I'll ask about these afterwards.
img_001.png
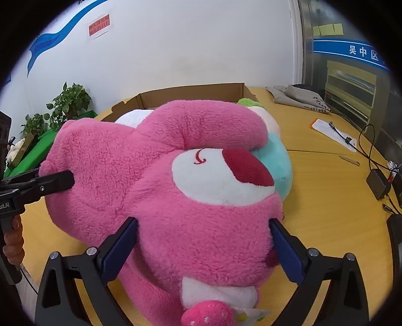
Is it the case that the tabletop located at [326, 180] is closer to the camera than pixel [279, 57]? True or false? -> True.
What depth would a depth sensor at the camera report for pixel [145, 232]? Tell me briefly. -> The camera is 0.101 meters from pixel [145, 232].
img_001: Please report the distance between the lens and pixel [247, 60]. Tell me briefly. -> About 0.759 meters from the camera.
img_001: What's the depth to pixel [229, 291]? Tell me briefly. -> About 0.079 meters.
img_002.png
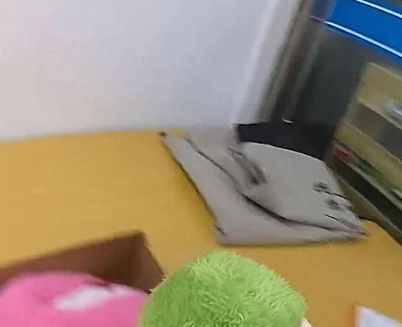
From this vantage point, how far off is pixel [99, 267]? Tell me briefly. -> Somewhere near 0.373 meters.
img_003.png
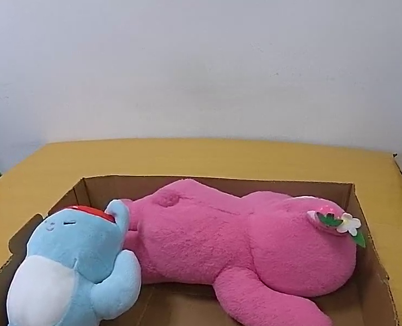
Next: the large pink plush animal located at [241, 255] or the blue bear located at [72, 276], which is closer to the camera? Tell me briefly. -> Looks like the blue bear.
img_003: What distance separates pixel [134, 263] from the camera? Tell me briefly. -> Its depth is about 0.345 meters.
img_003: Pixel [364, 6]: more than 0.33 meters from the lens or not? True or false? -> True.
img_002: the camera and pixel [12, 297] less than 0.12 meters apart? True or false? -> False.
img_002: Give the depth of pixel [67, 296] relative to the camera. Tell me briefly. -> I'd say 0.291 meters.
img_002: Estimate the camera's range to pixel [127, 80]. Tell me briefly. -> 0.764 meters or so.
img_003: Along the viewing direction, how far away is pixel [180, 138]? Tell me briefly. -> It's about 0.983 meters away.
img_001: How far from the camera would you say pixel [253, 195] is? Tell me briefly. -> It's roughly 0.105 meters from the lens.
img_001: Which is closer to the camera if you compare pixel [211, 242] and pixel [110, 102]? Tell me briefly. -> Pixel [211, 242] is closer.
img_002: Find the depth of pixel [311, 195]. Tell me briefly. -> That's 0.661 meters.
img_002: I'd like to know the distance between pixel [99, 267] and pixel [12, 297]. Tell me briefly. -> It comes to 0.110 meters.
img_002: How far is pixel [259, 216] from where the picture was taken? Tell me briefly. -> Roughly 0.580 meters from the viewpoint.
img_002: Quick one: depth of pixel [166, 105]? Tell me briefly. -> The depth is 0.846 meters.
